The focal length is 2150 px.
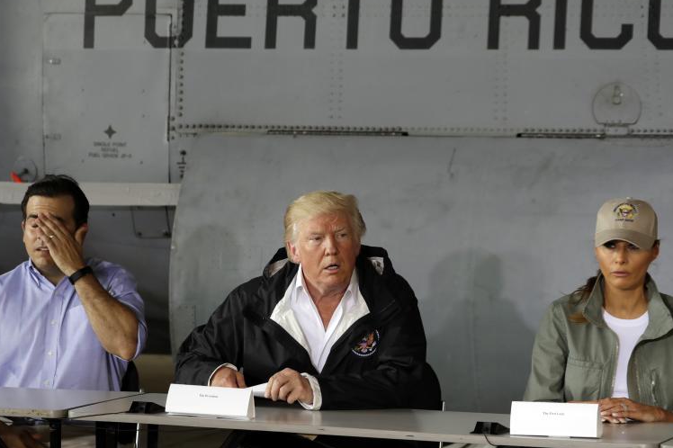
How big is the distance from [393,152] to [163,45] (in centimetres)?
160

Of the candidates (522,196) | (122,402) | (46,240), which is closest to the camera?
(122,402)

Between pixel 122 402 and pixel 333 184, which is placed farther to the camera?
pixel 333 184

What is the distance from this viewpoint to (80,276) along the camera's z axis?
332 inches

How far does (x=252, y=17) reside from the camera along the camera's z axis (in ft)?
36.9

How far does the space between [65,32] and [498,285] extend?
121 inches

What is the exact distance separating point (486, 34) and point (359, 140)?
0.85m

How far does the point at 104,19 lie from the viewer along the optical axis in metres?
11.6

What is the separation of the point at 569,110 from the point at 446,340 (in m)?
1.40

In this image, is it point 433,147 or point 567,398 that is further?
point 433,147

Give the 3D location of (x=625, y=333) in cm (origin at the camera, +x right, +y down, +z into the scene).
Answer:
(105, 40, 781)

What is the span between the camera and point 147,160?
1152cm

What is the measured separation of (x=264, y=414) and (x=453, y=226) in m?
3.44

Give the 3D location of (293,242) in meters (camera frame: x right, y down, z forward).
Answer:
(-0.16, 0.07, 7.89)

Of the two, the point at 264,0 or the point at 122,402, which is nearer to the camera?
the point at 122,402

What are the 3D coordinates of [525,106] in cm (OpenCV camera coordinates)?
(95, -59, 1072)

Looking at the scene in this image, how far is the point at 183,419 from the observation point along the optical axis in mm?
6501

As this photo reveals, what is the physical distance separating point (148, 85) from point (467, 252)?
91.1 inches

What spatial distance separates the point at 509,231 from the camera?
10.0m

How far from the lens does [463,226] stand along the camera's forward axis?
1011cm

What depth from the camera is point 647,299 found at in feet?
25.9

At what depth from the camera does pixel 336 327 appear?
7.66 m

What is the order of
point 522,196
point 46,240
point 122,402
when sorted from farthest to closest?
point 522,196, point 46,240, point 122,402
